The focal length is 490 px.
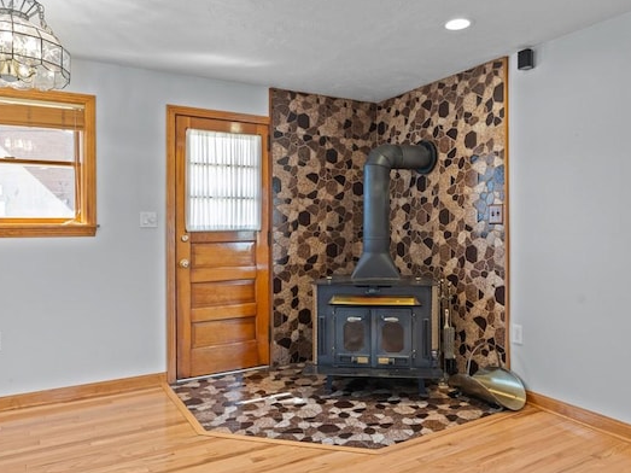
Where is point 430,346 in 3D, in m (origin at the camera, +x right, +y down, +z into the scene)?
(0.74, 0.72, 3.18)

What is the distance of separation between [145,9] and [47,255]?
5.49 feet

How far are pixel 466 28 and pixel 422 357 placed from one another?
6.58ft

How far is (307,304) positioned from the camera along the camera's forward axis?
4.16m

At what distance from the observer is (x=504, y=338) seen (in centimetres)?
320

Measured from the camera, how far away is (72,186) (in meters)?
3.36

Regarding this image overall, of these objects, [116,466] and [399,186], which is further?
[399,186]

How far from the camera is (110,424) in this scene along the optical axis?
2.86 metres

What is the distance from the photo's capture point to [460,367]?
352 centimetres

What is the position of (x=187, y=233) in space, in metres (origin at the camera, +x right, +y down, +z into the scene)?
(-0.94, -0.02, 3.67)

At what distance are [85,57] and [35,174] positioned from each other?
2.69 ft

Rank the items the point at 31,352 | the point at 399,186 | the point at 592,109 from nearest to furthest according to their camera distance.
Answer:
the point at 592,109, the point at 31,352, the point at 399,186

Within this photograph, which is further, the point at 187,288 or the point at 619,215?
the point at 187,288

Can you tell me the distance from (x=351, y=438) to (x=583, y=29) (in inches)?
102

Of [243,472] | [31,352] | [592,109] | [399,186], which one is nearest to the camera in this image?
[243,472]

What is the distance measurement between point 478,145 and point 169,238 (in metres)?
2.29

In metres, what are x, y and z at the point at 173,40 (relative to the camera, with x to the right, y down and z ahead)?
(-0.84, -1.16, 2.96)

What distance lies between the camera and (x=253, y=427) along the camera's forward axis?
273cm

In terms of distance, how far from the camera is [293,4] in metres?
2.47

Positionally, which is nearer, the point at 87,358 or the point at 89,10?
the point at 89,10

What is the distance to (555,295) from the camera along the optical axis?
2.91 metres

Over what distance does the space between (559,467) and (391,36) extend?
2423 millimetres

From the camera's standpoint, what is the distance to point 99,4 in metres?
2.48
